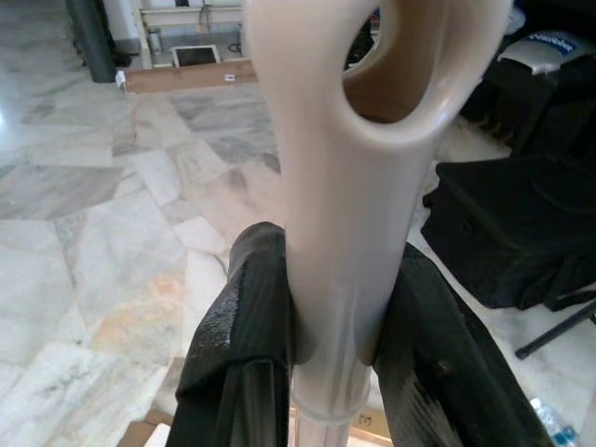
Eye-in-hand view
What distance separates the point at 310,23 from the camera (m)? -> 0.063m.
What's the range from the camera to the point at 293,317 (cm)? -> 7.2cm.
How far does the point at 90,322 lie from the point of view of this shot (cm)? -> 96.9cm.
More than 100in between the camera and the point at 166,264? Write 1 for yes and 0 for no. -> 0
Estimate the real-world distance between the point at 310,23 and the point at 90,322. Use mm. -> 1094mm.
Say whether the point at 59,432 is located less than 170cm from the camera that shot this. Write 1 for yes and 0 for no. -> 1
